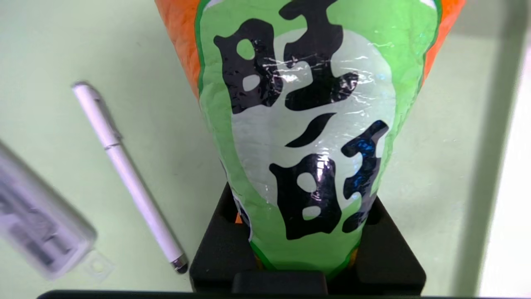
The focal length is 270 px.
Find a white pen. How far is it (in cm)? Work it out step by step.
Pixel: (87, 94)
Edge pixels: (80, 82), (183, 272)
Span in pixels = √((183 − 80)² + (272 − 82)²) = 216 px
True span ≈ 13.8 cm
Distance = focal length × true span / span in pixels = 270 × 13.8 / 216 = 17.2 cm
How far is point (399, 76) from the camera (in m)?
0.06
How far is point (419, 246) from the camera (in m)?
0.16
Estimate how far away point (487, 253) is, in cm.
16.0
